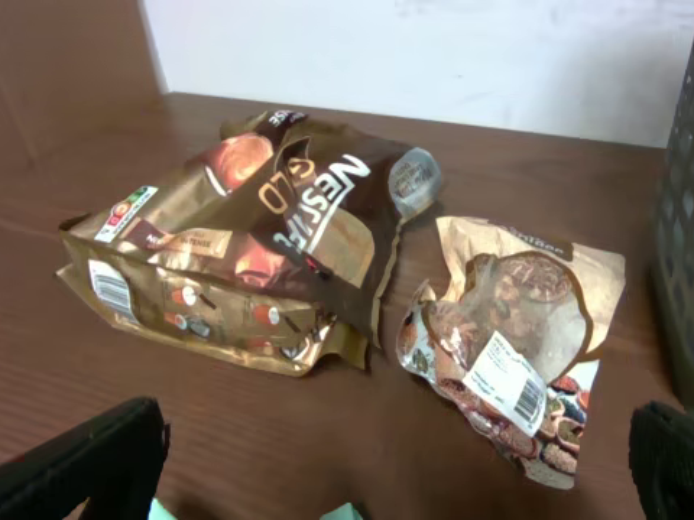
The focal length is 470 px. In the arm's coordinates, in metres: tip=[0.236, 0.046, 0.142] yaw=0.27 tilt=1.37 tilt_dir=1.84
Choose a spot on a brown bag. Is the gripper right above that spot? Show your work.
Brown bag: at (245, 247)
Spot straight below the gripper: below the picture
Error right in the picture ~ -0.089 m
Error up in the picture ~ 0.167 m
Picture right, in the arm's axes = (cos(yaw), sin(yaw)) = (cos(0.27), sin(0.27)) = (0.964, 0.267)
Picture up, in the arm's axes = (-sin(yaw), cos(yaw)) = (-0.267, 0.964)
Move = error right * picture right + error up * picture up = -0.089 * (0.964, 0.267) + 0.167 * (-0.267, 0.964) = (-0.130, 0.137) m
Goal = tip + move = (0.236, 0.046) + (-0.130, 0.137) = (0.106, 0.183) m
Distance to move = sqrt((-0.130)**2 + 0.137**2) = 0.189 m
Lined up (within 0.02 m)? 0.189 >= 0.02, so no
